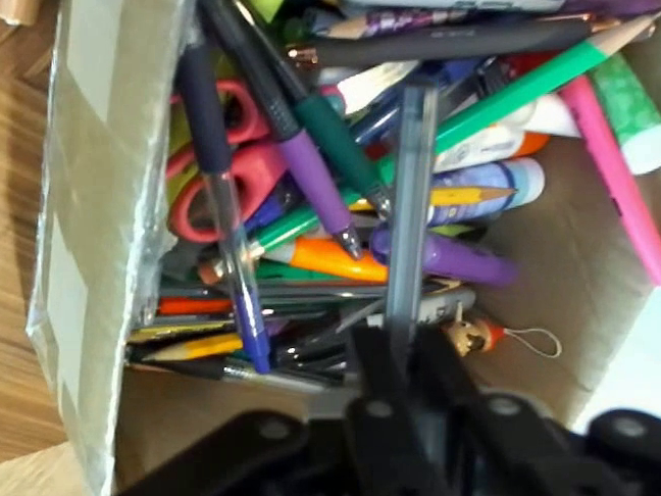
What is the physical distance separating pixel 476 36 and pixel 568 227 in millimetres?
122

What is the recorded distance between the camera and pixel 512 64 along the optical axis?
0.898ft

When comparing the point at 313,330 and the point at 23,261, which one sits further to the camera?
the point at 313,330

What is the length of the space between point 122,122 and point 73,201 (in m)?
0.050

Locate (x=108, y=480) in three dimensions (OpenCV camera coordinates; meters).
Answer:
(-0.068, 0.071, 0.221)

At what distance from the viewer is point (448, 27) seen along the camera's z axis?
0.864 ft

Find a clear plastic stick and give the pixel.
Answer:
(413,180)

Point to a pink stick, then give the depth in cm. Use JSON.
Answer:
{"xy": [616, 175], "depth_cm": 31.1}

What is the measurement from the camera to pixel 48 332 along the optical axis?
0.273 m

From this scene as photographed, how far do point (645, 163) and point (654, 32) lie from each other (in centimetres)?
5.3

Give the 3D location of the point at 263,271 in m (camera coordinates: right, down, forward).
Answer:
(-0.026, 0.009, 0.290)

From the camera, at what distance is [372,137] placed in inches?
10.65

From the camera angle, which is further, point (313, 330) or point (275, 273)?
point (313, 330)

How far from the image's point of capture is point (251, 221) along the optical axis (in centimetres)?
26.2

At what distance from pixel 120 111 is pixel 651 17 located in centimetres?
19.1

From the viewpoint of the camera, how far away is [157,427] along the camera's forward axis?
0.287 m

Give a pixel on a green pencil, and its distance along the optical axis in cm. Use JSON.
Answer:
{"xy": [505, 107], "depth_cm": 26.4}

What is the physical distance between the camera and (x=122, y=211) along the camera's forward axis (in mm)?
192

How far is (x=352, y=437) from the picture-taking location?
118 millimetres
